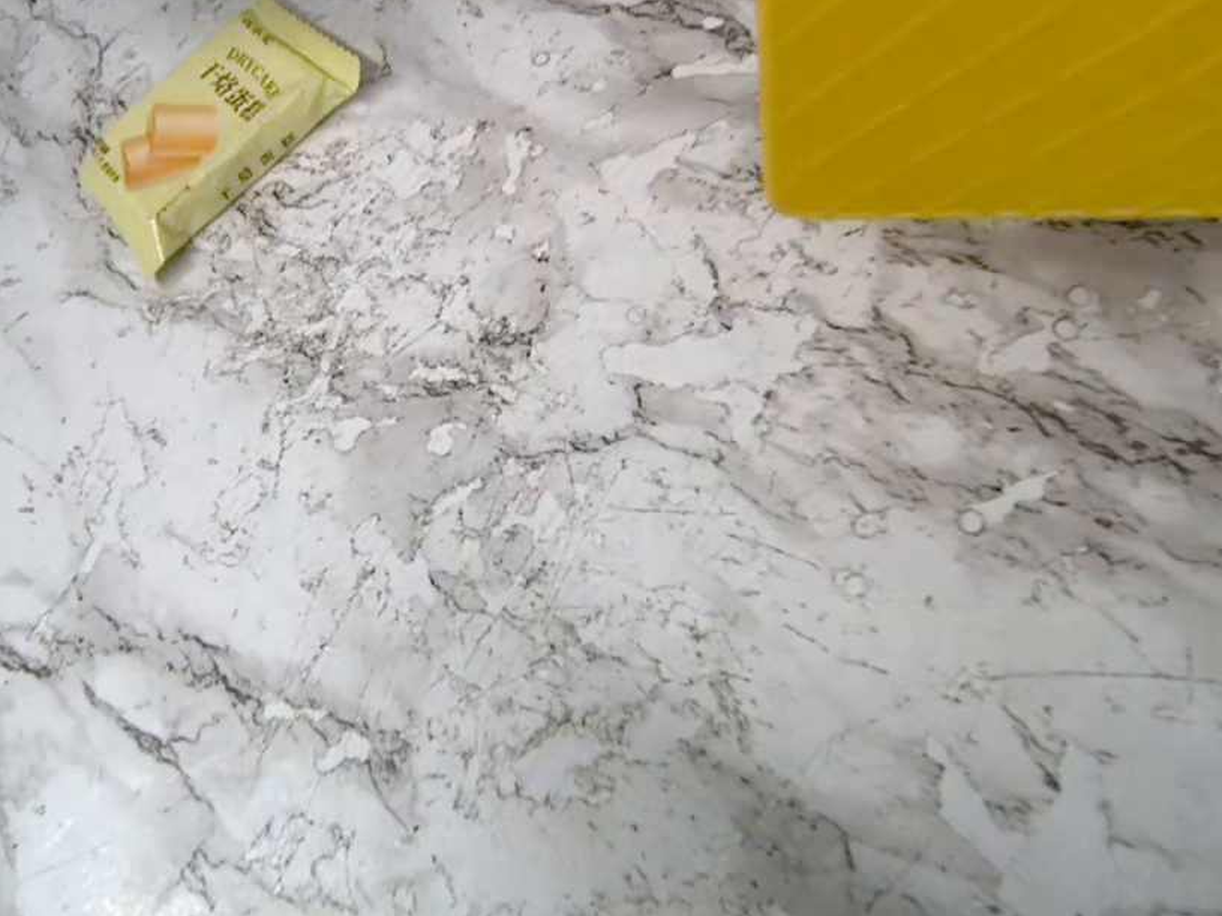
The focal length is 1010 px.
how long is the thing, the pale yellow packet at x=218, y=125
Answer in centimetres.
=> I'd say 8.3 centimetres.
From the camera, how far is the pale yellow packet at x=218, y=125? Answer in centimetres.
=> Estimated at 30.3 centimetres.
